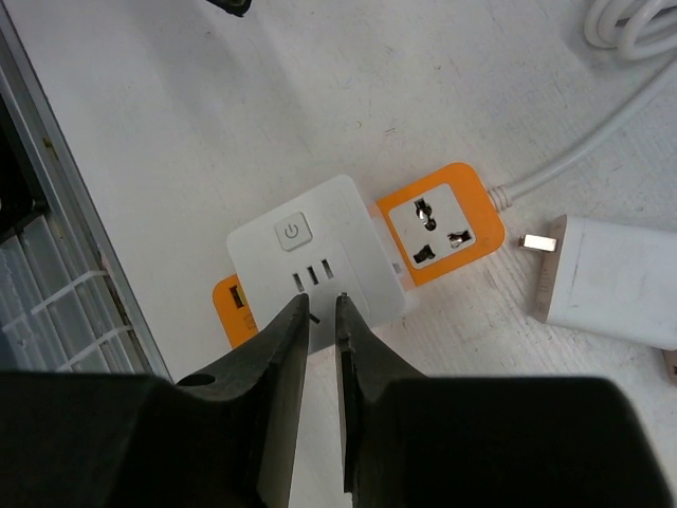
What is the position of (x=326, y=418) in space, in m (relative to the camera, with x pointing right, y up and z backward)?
(-0.008, -0.095, -0.249)

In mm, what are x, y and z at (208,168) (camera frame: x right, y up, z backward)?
(-86, 61, -275)

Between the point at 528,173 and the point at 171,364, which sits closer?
the point at 528,173

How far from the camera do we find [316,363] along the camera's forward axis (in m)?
0.252

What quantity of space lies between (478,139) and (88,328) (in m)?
0.294

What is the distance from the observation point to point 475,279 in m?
0.231

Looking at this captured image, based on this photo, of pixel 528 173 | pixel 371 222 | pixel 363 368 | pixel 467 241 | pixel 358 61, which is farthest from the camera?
pixel 358 61

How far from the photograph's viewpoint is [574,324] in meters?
0.191

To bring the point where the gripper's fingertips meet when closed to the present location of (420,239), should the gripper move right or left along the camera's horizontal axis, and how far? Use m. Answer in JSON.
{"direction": "right", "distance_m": 0.047}

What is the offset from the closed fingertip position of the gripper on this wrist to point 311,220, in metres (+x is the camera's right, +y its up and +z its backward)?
(-0.004, 0.032, -0.012)

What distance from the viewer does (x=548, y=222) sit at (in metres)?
0.223

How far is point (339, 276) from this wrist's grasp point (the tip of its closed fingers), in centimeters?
1.4

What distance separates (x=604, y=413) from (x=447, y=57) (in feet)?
0.809

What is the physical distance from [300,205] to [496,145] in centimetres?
13.0

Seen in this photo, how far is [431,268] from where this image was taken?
0.680ft

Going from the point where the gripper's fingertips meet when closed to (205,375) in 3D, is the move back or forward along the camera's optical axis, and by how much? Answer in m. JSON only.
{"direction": "back", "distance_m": 0.070}

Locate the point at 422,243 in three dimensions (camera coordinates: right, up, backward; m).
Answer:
(0.042, 0.008, -0.209)

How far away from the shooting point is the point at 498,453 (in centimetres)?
3.1

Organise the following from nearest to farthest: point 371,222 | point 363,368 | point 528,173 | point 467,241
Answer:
point 363,368, point 371,222, point 467,241, point 528,173

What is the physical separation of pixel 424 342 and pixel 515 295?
56mm

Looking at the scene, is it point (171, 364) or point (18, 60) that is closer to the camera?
point (171, 364)

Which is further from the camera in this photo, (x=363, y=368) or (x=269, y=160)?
(x=269, y=160)

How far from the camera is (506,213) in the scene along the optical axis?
22.8 cm

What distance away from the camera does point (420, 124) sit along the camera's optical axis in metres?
0.241

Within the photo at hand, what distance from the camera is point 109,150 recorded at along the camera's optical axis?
11.65 inches

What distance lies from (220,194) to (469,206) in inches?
6.23

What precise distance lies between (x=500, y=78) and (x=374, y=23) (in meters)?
0.083
